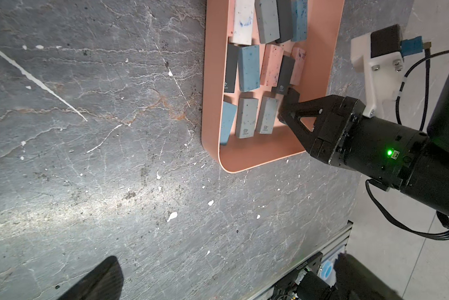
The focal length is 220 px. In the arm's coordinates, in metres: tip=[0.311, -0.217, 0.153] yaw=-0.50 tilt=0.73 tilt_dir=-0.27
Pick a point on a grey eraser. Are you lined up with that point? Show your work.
Grey eraser: at (248, 104)
Spot straight below the gripper: (127, 167)
Gap right in the image ≈ 0.134 m
Gap up in the image ≈ 0.040 m
Image right, in the arm's axes = (cos(yaw), sin(yaw)) = (cos(-0.50), sin(-0.50)) = (0.878, -0.479)
Image up, in the arm's axes = (-sin(yaw), cos(yaw)) = (0.479, 0.878)
Move = gap right · image right + gap up · image up = 0.134 · (0.878, -0.479) + 0.040 · (0.479, 0.878) = (0.137, -0.029) m
Goal = tip + move = (0.311, -0.217) + (0.137, -0.029) = (0.448, -0.246) m
Length of the move = √(0.137² + (-0.029)²) = 0.140 m
Lined up (within 0.02 m)? 0.140 ≥ 0.02, so no
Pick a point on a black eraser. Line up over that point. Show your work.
Black eraser: at (288, 62)
Spot straight below the gripper: (127, 167)
Gap right in the image ≈ 0.197 m
Gap up in the image ≈ 0.085 m
Image right, in the arm's axes = (cos(yaw), sin(yaw)) = (cos(-0.50), sin(-0.50)) = (0.878, -0.479)
Image up, in the arm's axes = (-sin(yaw), cos(yaw)) = (0.479, 0.878)
Move = gap right · image right + gap up · image up = 0.197 · (0.878, -0.479) + 0.085 · (0.479, 0.878) = (0.214, -0.020) m
Goal = tip + move = (0.311, -0.217) + (0.214, -0.020) = (0.525, -0.237) m
Length of the move = √(0.214² + (-0.020)²) = 0.215 m
Lined up before the move (within 0.02 m)? 0.215 ≥ 0.02, so no
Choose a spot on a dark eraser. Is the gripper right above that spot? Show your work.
Dark eraser: at (283, 2)
Spot straight below the gripper: (127, 167)
Gap right in the image ≈ 0.177 m
Gap up in the image ≈ 0.142 m
Image right, in the arm's axes = (cos(yaw), sin(yaw)) = (cos(-0.50), sin(-0.50)) = (0.878, -0.479)
Image up, in the arm's axes = (-sin(yaw), cos(yaw)) = (0.479, 0.878)
Move = gap right · image right + gap up · image up = 0.177 · (0.878, -0.479) + 0.142 · (0.479, 0.878) = (0.223, 0.040) m
Goal = tip + move = (0.311, -0.217) + (0.223, 0.040) = (0.534, -0.177) m
Length of the move = √(0.223² + 0.040²) = 0.227 m
Lined up (within 0.02 m)? 0.227 ≥ 0.02, so no
